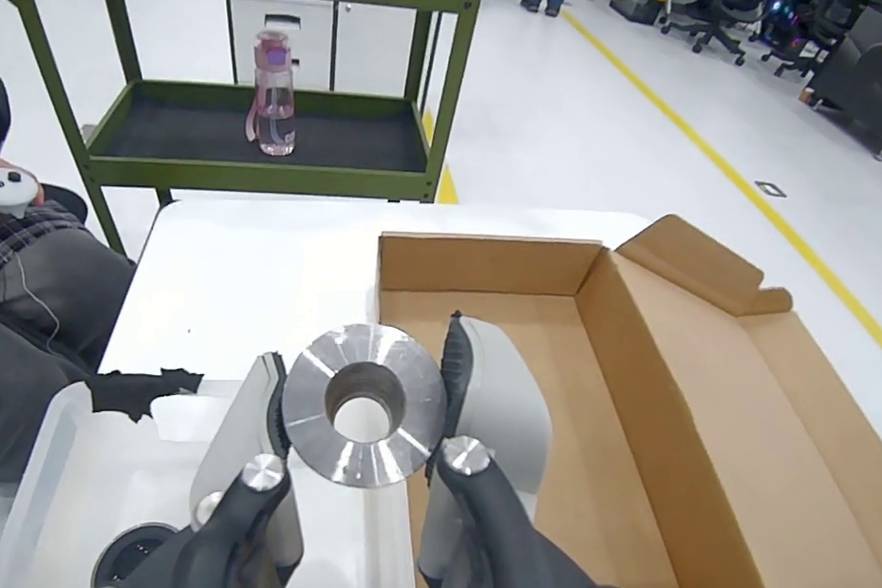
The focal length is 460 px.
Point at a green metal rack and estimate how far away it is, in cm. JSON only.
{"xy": [165, 135], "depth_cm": 95.0}
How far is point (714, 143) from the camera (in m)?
2.093
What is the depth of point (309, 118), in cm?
104.7
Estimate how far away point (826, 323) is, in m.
1.360
